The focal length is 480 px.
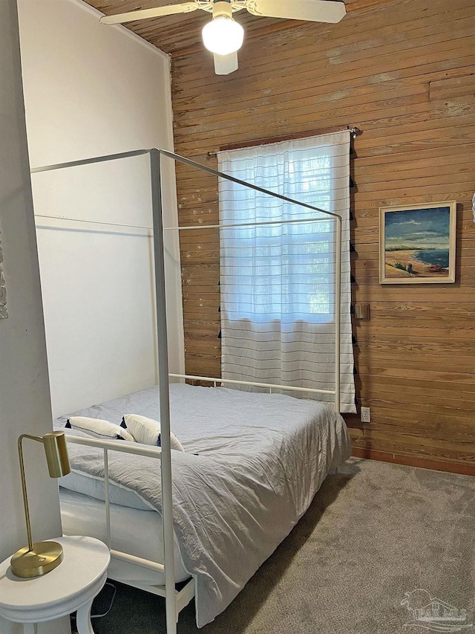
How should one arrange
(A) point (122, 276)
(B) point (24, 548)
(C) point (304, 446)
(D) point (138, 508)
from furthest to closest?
(A) point (122, 276) > (C) point (304, 446) > (D) point (138, 508) > (B) point (24, 548)

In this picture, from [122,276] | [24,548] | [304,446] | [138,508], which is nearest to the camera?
[24,548]

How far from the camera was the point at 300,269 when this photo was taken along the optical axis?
3.59 metres

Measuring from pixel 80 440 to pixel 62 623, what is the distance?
0.61 m

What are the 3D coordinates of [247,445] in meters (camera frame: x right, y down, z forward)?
(0.05, 0.64, 2.41)

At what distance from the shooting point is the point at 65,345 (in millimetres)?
3100

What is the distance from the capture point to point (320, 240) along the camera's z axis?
11.5 feet

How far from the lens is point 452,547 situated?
2400 mm

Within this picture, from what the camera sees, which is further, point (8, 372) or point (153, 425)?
point (153, 425)

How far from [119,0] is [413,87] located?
79.9 inches

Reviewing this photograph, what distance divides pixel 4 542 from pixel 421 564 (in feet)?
6.00

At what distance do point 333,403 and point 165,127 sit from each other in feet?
8.66

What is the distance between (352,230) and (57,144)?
2069 millimetres

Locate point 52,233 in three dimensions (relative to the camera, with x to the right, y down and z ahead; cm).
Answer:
(-115, -52, 300)

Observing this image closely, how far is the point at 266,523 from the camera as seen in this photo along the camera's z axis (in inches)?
86.6

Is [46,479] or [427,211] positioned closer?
[46,479]

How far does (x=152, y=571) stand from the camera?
1.75 metres

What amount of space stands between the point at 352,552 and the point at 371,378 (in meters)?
1.37

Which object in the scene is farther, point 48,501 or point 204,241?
point 204,241

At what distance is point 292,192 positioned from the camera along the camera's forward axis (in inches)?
141

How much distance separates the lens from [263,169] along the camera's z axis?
145 inches

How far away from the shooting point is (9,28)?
1.46m

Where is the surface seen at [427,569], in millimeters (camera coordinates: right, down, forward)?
(881, 1168, 2225)
